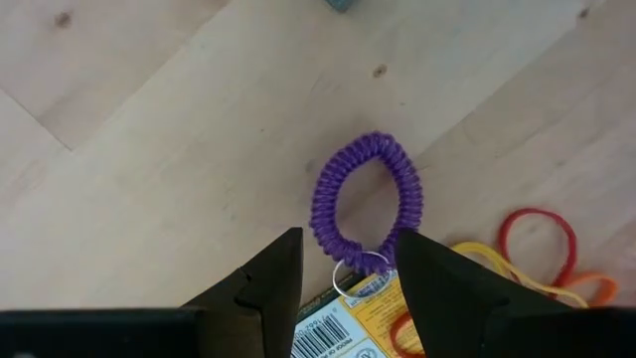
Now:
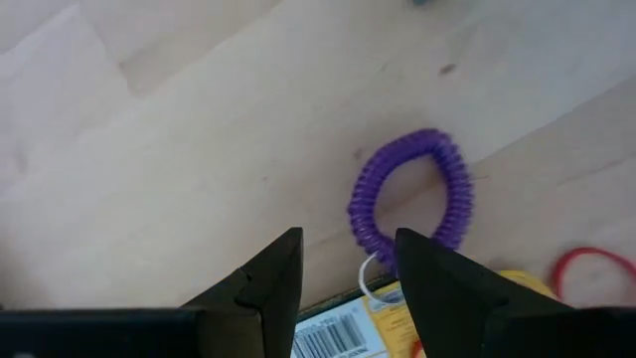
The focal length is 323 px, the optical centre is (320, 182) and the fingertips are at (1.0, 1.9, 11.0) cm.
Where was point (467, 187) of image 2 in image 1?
[416, 182]
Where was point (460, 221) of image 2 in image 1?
[413, 214]
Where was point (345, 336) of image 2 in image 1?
[330, 333]
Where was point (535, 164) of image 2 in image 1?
[470, 146]
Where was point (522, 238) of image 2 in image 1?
[469, 212]
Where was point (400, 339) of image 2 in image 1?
[380, 325]
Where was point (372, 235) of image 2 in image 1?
[338, 243]
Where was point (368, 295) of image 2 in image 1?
[342, 295]
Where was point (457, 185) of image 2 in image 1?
[406, 181]
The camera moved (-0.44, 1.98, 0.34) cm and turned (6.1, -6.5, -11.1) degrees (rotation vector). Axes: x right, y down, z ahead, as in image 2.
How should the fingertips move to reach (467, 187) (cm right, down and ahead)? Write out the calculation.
Match in image 1: (416, 182)
Lens distortion: small
Corrected for the turn = (416, 182) rotated by (-6.1, 6.5, 11.1) degrees = (453, 240)
Parallax in y = 240 - 187 = 53 px
Pixels from centre = 240 - 182 = 58 px
Depth = (focal length * move down - pixels from centre * move ahead) / parallax = (323 * 1.98 - 58 * 0.34) / 53 = (639.54 - 19.72) / 53 = 619.82 / 53 = 11.7 cm
Right of the camera = (x - centre x) * depth / focal length = (467 - 320) * 11.7 / 323 = 5.3 cm
Down from the camera = (y - centre y) * depth / focal length = (187 - 182) * 11.7 / 323 = 0.2 cm
Offset = (right, down, depth) - fingertips = (5.3, 0.2, 11.7) - (1.0, 1.9, 11.0) = (4.3, -1.7, 0.7) cm
Would closing now pinch that exact spot? maybe
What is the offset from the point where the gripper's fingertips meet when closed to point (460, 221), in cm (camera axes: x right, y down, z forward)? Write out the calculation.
Match in image 1: (413, 214)
Lens distortion: small
Corrected for the turn = (413, 214) rotated by (-6.1, 6.5, 11.1) degrees = (444, 273)
Parallax in y = 273 - 221 = 52 px
Pixels from centre = 273 - 182 = 91 px
Depth = (focal length * move down - pixels from centre * move ahead) / parallax = (323 * 1.98 - 91 * 0.34) / 52 = (639.54 - 30.94) / 52 = 608.6 / 52 = 11.7 cm
Right of the camera = (x - centre x) * depth / focal length = (460 - 320) * 11.7 / 323 = 5.1 cm
Down from the camera = (y - centre y) * depth / focal length = (221 - 182) * 11.7 / 323 = 1.4 cm
Offset = (right, down, depth) - fingertips = (5.1, 1.4, 11.7) - (1.0, 1.9, 11.0) = (4.1, -0.5, 0.7) cm
Would closing now pinch that exact spot? maybe
